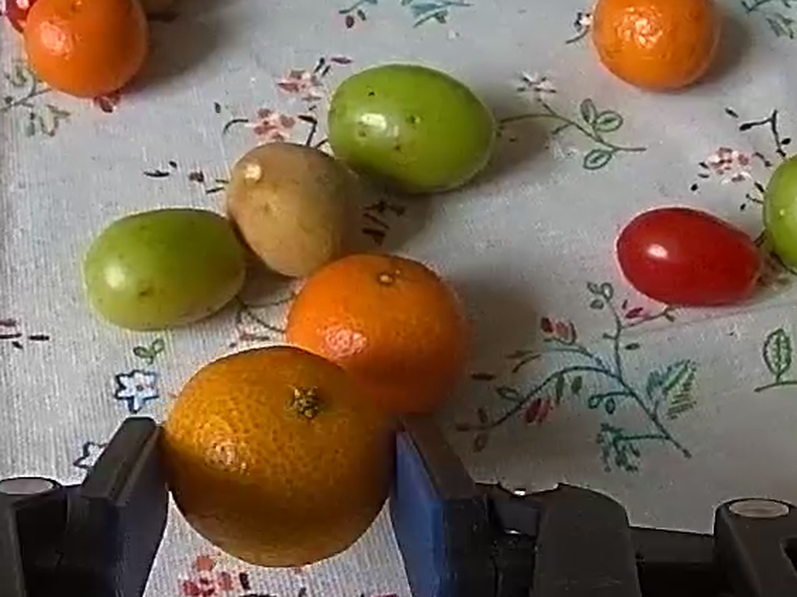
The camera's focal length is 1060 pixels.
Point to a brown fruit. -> (292, 205)
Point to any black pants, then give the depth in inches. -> No black pants in this image.
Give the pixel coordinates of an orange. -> (281, 456)
